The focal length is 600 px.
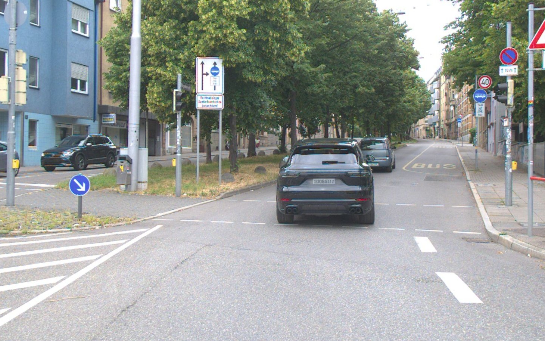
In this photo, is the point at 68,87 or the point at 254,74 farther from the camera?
the point at 68,87

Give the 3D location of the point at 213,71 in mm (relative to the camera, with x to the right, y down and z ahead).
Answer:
(-1888, -3025, 19278)

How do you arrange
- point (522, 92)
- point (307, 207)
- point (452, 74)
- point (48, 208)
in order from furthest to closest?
point (452, 74) > point (522, 92) > point (48, 208) > point (307, 207)

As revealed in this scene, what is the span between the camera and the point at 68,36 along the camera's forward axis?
33944mm

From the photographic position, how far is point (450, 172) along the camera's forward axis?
2783cm

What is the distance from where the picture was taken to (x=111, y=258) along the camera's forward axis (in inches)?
332

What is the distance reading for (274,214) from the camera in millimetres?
13645

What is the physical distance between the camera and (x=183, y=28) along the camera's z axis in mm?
20520

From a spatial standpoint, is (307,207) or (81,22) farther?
(81,22)

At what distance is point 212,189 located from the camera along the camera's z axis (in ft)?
59.5

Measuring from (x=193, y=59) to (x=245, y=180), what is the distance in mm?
4525

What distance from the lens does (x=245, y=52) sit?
19758mm

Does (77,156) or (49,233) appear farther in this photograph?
(77,156)

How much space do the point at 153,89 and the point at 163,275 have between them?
13.6 meters

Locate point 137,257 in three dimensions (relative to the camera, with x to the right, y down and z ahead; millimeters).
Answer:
(-1898, 1159, 8496)

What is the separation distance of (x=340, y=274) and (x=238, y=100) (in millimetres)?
14528

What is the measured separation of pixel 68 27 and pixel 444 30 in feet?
67.9

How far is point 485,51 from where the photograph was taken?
27.8 metres

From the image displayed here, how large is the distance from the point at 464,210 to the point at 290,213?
5.04m

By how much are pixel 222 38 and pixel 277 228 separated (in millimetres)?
8944

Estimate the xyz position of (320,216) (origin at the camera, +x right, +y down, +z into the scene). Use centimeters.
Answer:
(90, 83, 1145)

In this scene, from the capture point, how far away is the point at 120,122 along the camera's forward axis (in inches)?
1637

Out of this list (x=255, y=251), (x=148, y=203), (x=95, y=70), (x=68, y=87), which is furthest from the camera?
(x=95, y=70)
